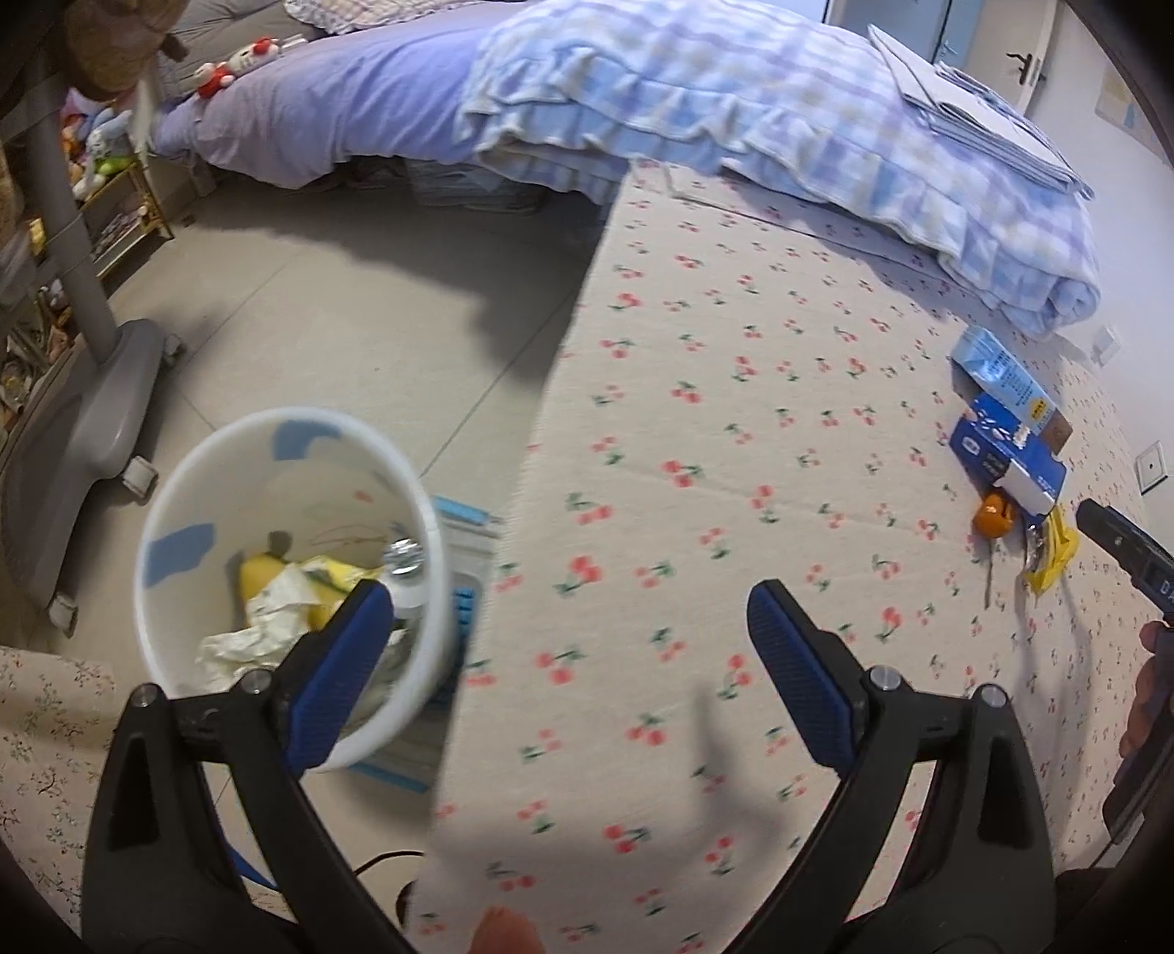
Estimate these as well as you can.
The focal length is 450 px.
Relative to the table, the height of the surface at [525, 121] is two centimetres.
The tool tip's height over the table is four centimetres.
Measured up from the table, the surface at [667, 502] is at zero centimetres.
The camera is eighteen centimetres above the table.
